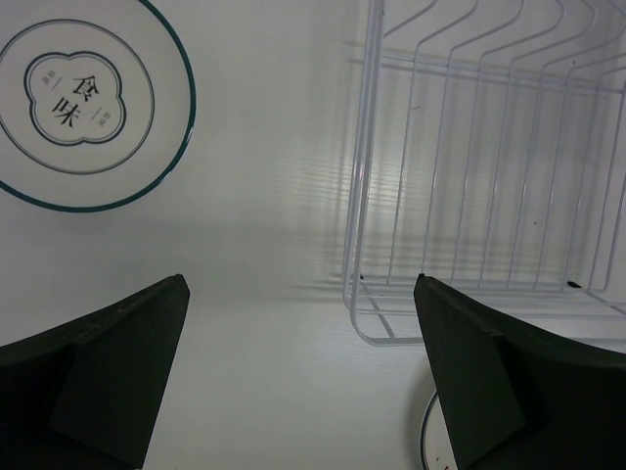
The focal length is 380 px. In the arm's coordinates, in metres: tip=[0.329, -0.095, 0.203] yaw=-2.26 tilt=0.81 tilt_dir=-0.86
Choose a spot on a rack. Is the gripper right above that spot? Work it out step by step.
Rack: at (487, 188)
Going straight down, the gripper lands at: (269, 239)
Offset right in the picture ≈ 0.211 m
Offset up in the picture ≈ 0.046 m
Picture right, in the arm's axes = (cos(yaw), sin(yaw)) = (cos(-2.26), sin(-2.26)) = (-0.636, -0.772)
Picture up, in the arm's axes = (-sin(yaw), cos(yaw)) = (0.772, -0.636)
Move = offset right * picture right + offset up * picture up = 0.211 * (-0.636, -0.772) + 0.046 * (0.772, -0.636) = (-0.099, -0.192) m
Target = tip + move = (0.329, -0.095) + (-0.099, -0.192) = (0.230, -0.287) m
Length of the move = sqrt((-0.099)^2 + (-0.192)^2) = 0.216 m
Lined up (within 0.02 m)? 0.216 >= 0.02, so no
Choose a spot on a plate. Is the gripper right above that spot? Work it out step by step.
Plate: at (99, 88)
Going straight down, the gripper lands at: (269, 239)
Offset right in the picture ≈ -0.135 m
Offset up in the picture ≈ 0.126 m
Picture right, in the arm's axes = (cos(yaw), sin(yaw)) = (cos(-2.26), sin(-2.26)) = (-0.636, -0.772)
Picture up, in the arm's axes = (-sin(yaw), cos(yaw)) = (0.772, -0.636)
Move = offset right * picture right + offset up * picture up = -0.135 * (-0.636, -0.772) + 0.126 * (0.772, -0.636) = (0.183, 0.024) m
Target = tip + move = (0.329, -0.095) + (0.183, 0.024) = (0.512, -0.071) m
Length of the move = sqrt(0.183^2 + 0.024^2) = 0.185 m
Lined up (within 0.02 m)? 0.185 >= 0.02, so no
